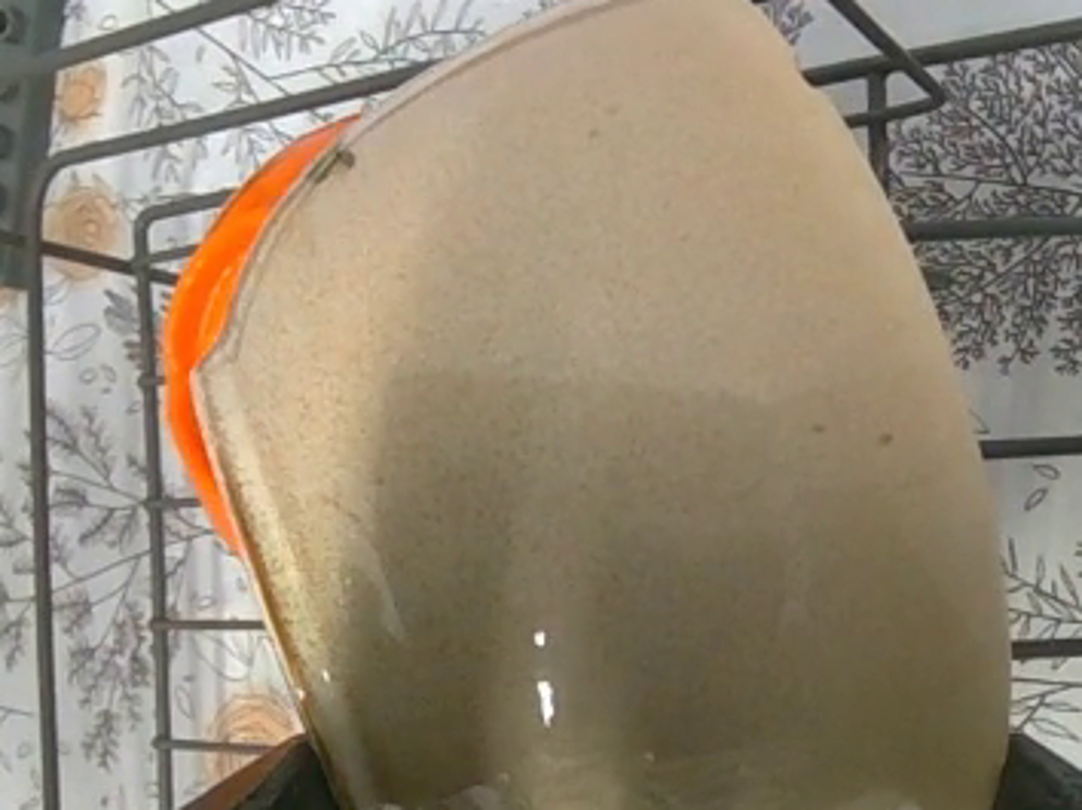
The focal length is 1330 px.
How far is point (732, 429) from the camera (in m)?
0.116
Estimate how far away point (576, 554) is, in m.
0.120
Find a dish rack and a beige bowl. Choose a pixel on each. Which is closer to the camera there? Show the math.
Dish rack: at (894, 84), depth: about 25.8 cm
Beige bowl: at (576, 389), depth: about 11.7 cm
Compare the depths: 11.7 < 25.8
Closer: beige bowl
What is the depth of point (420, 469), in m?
0.121
